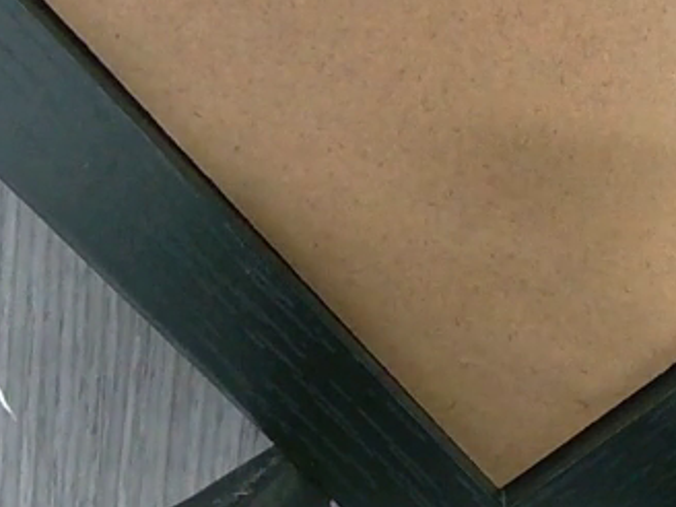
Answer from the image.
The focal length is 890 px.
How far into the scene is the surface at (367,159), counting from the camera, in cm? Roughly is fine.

12 centimeters.

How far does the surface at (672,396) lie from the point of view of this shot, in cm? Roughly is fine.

12 centimeters.

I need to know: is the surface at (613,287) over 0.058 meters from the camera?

Yep.

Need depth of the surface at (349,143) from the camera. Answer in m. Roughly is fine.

0.12 meters.

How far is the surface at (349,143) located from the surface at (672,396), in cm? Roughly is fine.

6 centimeters.

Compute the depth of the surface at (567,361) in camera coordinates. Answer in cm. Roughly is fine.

12 centimeters.

